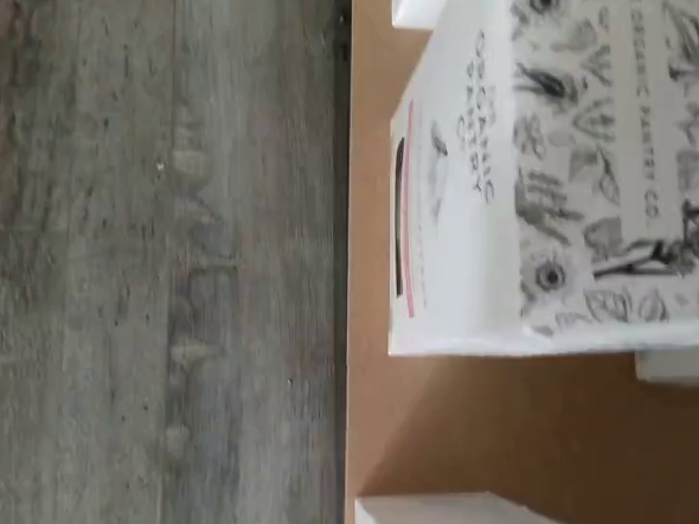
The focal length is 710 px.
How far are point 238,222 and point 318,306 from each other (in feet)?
0.22

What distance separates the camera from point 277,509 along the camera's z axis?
1.289 ft

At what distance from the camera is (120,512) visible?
0.38m

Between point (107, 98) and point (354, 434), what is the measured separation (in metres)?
0.24

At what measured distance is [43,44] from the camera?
0.42 metres

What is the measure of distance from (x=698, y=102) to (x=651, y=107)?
12 millimetres

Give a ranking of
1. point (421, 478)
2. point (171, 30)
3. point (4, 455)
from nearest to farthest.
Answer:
point (421, 478), point (4, 455), point (171, 30)

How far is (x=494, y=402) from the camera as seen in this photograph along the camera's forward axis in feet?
1.12

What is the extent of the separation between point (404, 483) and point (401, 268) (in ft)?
0.34

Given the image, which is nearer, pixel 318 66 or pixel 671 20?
pixel 671 20

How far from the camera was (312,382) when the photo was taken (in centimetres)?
40.7

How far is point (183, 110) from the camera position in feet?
1.38

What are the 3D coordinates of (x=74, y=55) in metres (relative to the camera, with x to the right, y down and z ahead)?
(-0.158, -0.118, 0.418)

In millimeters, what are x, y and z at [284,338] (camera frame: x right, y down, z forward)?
(-37, 44, 408)

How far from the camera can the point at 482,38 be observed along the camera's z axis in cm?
19.6

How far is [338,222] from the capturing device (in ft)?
1.39

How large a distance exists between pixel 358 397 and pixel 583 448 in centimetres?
11.1

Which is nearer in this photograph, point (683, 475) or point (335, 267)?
point (683, 475)

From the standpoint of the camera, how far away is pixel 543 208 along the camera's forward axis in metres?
0.17

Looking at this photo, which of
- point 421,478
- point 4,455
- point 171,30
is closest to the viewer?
point 421,478

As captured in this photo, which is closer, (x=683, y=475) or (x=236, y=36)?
(x=683, y=475)

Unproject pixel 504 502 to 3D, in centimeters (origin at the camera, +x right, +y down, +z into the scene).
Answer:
(6.6, 10.2, 30.0)

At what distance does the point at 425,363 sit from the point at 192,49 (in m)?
0.23
